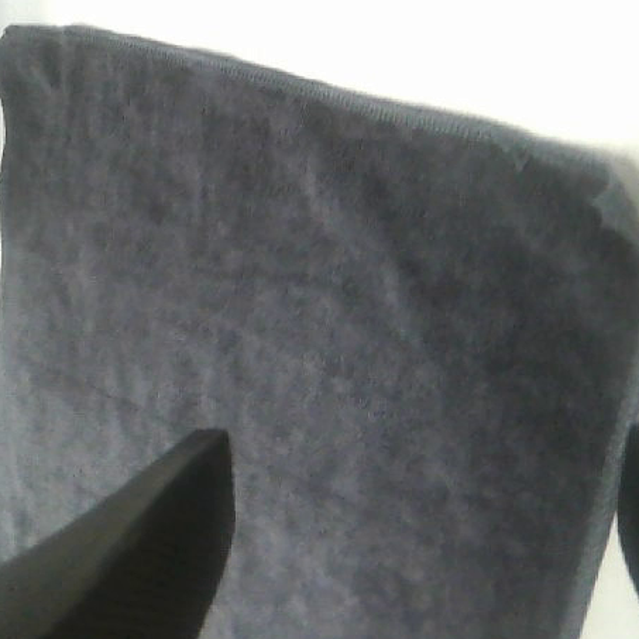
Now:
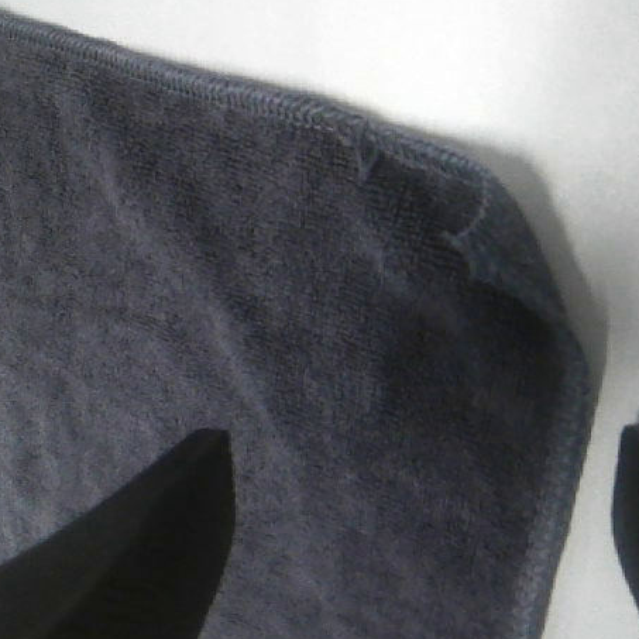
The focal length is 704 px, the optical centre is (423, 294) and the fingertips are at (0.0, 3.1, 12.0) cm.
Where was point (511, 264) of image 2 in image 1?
[625, 219]
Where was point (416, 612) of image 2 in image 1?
[527, 484]
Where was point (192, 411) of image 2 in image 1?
[354, 349]
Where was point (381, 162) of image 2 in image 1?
[530, 162]
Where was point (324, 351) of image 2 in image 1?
[471, 296]
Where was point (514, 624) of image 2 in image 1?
[603, 480]
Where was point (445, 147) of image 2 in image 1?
[577, 150]
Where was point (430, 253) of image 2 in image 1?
[562, 219]
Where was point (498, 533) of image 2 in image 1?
[595, 414]
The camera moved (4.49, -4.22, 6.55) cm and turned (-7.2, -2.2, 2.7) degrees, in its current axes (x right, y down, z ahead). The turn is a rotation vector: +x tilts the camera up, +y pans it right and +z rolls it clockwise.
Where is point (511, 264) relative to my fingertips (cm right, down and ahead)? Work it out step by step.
Same point in image 1: (625, 219)
Lens distortion: small
With the camera's turn undone = (625, 219) rotated by (7.2, 2.2, -2.7) degrees = (654, 116)
Disparity in y = 116 − 264 = -148 px
Pixels from centre = 116 − 294 = -178 px
Depth = (focal length × move down − pixels from centre × move ahead) / disparity = (704 × (-4.22) − (-178) × 6.55) / (-148) = (-2970.88 − (-1165.9)) / (-148) = -1804.98 / (-148) = 12.2 cm
Right of the camera = (x − centre x) × depth / focal length = (511 − 423) × 12.2 / 704 = 1.5 cm
Down from the camera = (y − centre y) × depth / focal length = (264 − 294) × 12.2 / 704 = -0.5 cm
Offset = (right, down, depth) − fingertips = (1.5, -0.5, 12.2) − (0.0, 3.1, 12.0) = (1.5, -3.6, 0.2) cm
If I closed now, would that point be between the fingertips? no
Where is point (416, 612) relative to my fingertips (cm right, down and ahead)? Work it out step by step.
Same point in image 1: (527, 484)
Lens distortion: small
With the camera's turn undone = (527, 484) rotated by (7.2, 2.2, -2.7) degrees = (558, 387)
Disparity in y = 387 − 612 = -225 px
Pixels from centre = 387 − 294 = 93 px
Depth = (focal length × move down − pixels from centre × move ahead) / disparity = (704 × (-4.22) − 93 × 6.55) / (-225) = (-2970.88 − 609.15) / (-225) = -3580.03 / (-225) = 15.9 cm
Right of the camera = (x − centre x) × depth / focal length = (416 − 423) × 15.9 / 704 = -0.2 cm
Down from the camera = (y − centre y) × depth / focal length = (612 − 294) × 15.9 / 704 = 7.2 cm
Offset = (right, down, depth) − fingertips = (-0.2, 7.2, 15.9) − (0.0, 3.1, 12.0) = (-0.2, 4.1, 3.9) cm
If I closed now, would that point be between the fingertips? no
